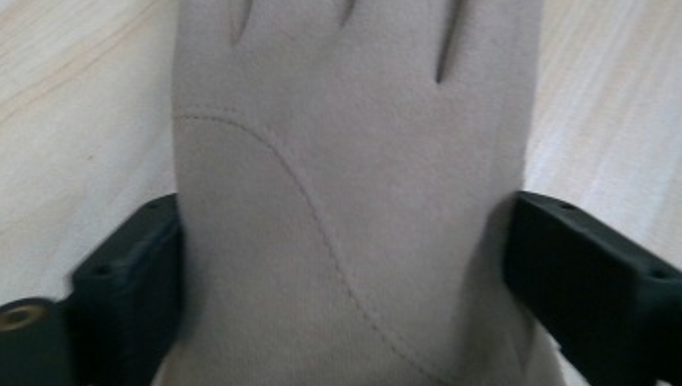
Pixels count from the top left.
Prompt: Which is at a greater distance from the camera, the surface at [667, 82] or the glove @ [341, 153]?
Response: the surface at [667, 82]

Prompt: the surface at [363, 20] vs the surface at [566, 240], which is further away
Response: the surface at [363, 20]

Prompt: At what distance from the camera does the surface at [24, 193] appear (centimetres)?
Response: ~10.4 cm

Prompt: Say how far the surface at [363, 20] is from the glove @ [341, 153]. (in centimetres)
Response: ~3.4 cm

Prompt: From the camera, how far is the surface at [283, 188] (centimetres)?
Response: ~9.1 cm

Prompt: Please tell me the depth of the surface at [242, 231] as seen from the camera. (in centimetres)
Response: ~8.8 cm

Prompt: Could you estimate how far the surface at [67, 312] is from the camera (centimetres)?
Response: ~6.0 cm

